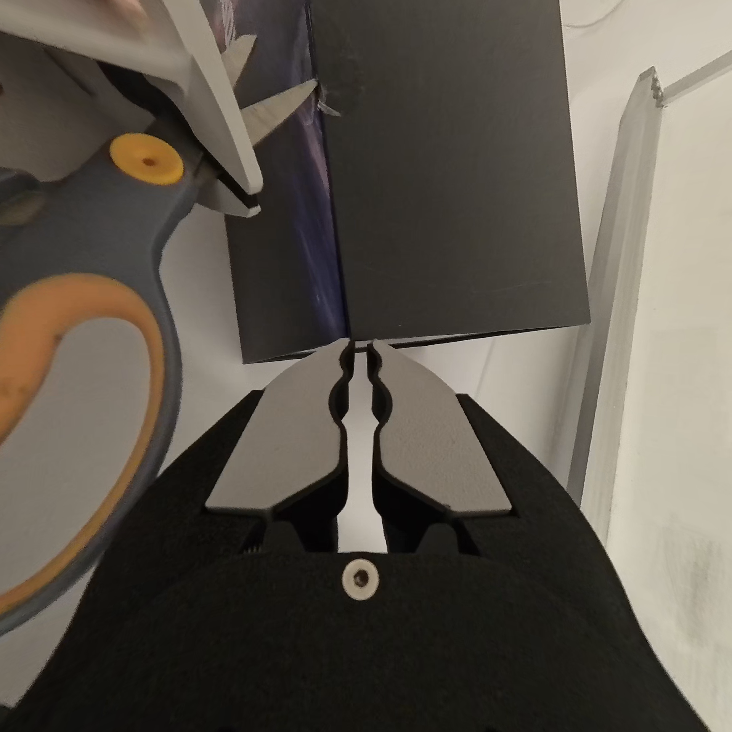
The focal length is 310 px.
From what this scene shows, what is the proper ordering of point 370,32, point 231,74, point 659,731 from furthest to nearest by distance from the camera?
point 370,32 → point 231,74 → point 659,731

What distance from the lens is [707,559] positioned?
0.265m

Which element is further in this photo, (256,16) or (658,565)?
(658,565)

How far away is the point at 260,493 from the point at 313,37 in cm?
18.9

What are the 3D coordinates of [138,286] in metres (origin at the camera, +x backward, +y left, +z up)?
(-0.072, 0.053, 0.019)

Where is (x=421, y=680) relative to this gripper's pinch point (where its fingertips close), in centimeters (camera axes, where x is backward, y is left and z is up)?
(10.4, -0.9, -5.0)

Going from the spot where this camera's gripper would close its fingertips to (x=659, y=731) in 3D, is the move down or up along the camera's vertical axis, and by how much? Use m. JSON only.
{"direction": "down", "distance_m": 0.054}

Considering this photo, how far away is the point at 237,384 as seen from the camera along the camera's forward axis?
1.027 ft

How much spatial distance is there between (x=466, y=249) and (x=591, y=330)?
29.3 cm

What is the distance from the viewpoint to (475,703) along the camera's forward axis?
38 millimetres

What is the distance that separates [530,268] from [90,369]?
0.306m

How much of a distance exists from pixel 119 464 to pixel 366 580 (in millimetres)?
290

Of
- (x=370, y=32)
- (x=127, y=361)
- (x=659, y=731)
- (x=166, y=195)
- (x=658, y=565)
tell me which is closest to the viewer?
(x=659, y=731)

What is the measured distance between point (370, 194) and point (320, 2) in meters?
0.086

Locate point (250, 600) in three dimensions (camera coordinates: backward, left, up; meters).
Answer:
(-0.046, 0.017, -0.035)

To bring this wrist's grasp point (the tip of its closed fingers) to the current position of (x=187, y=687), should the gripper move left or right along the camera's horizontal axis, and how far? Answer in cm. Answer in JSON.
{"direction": "left", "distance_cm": 2.0}

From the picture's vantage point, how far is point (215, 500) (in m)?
0.063

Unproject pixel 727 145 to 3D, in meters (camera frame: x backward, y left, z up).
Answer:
(-0.436, -0.513, 0.312)

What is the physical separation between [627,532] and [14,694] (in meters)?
0.528

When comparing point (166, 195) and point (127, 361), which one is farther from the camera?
point (127, 361)

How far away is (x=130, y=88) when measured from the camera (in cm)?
9.7

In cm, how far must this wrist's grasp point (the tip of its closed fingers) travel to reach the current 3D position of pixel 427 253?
7.0

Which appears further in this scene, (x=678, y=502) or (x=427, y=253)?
(x=678, y=502)

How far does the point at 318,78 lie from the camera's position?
0.138 meters

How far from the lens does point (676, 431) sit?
0.324 metres

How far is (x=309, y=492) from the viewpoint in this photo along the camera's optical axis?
0.066 meters

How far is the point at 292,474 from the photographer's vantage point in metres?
0.069
